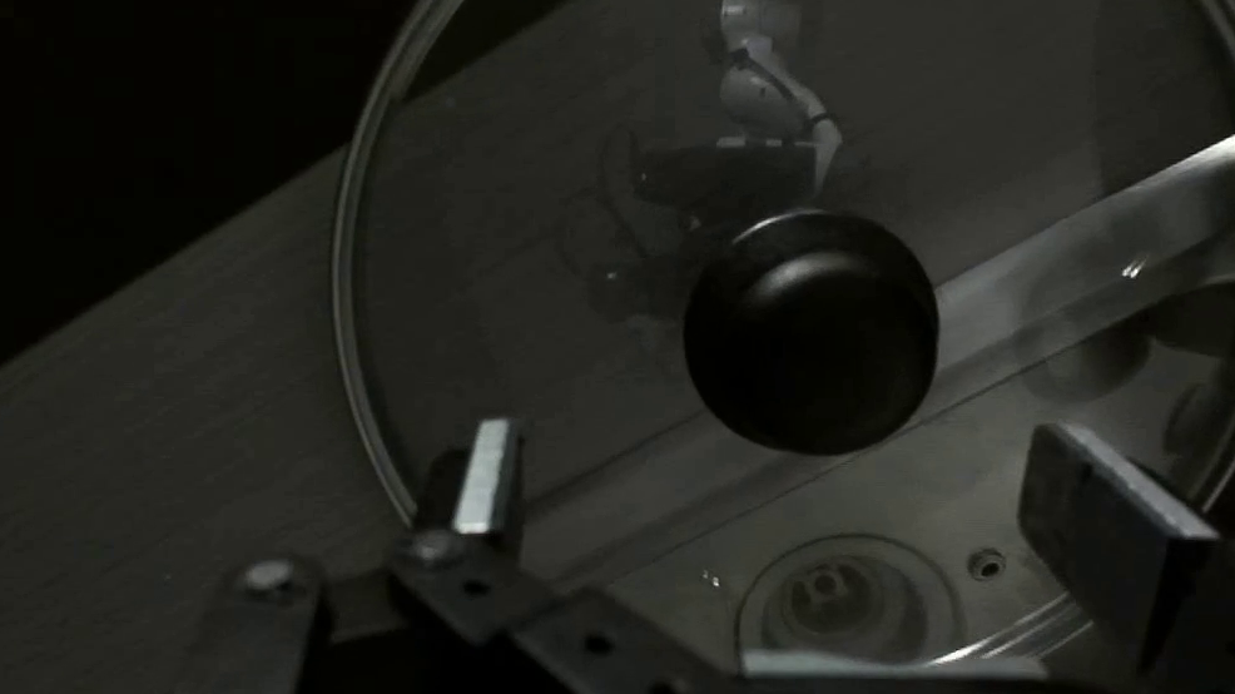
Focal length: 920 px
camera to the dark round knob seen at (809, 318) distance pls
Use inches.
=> 7.5 inches
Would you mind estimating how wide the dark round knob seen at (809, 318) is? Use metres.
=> 0.052 metres
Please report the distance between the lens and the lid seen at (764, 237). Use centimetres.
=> 20.0 centimetres
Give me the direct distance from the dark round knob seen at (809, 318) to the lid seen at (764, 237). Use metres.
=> 0.022 metres
